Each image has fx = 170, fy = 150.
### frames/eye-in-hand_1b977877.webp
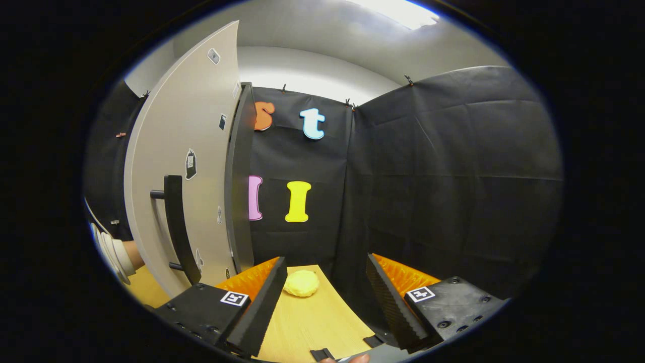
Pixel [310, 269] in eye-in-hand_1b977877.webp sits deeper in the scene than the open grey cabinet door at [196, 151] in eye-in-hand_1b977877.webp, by 15.5 cm.
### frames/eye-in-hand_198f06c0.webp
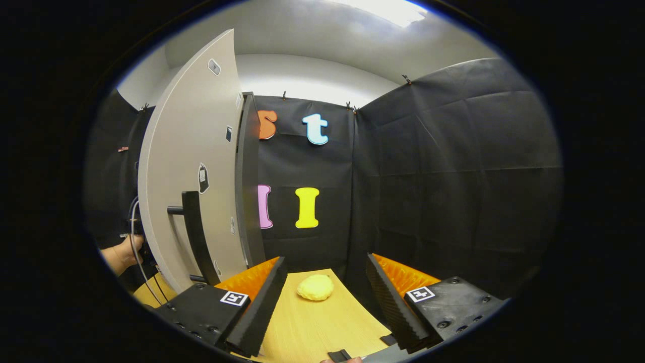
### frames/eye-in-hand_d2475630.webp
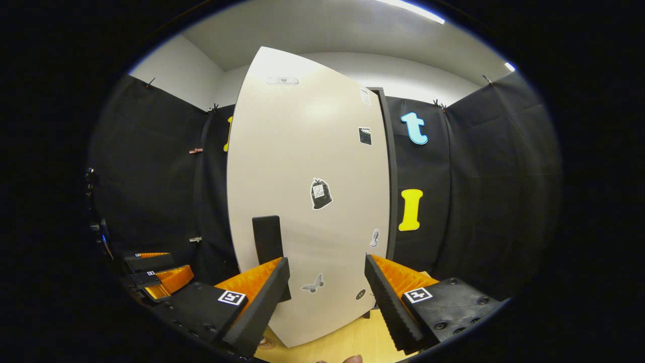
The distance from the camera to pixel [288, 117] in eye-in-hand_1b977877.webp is 25.5 cm.
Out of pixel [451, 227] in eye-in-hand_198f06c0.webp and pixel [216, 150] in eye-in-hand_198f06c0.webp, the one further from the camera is pixel [451, 227] in eye-in-hand_198f06c0.webp.
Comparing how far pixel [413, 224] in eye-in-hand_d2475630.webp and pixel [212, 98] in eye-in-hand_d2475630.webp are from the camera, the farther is pixel [212, 98] in eye-in-hand_d2475630.webp.
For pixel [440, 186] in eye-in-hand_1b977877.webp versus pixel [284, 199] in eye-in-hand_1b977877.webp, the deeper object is pixel [284, 199] in eye-in-hand_1b977877.webp.
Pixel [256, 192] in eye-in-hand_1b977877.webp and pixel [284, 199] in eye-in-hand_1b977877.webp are 5.0 cm apart.
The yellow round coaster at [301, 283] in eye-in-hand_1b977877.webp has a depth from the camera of 14.5 cm.
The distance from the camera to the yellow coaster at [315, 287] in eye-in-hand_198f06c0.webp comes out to 14.5 cm.
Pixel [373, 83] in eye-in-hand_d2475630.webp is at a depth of 37.9 cm.
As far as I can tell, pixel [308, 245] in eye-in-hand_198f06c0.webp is 27.1 cm from the camera.
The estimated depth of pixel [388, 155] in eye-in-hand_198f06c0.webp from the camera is 22.2 cm.
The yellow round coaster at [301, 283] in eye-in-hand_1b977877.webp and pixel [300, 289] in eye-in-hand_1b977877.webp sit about 0.8 cm from each other.
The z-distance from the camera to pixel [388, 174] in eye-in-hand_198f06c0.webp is 22.1 cm.
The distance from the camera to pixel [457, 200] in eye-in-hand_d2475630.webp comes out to 20.6 cm.
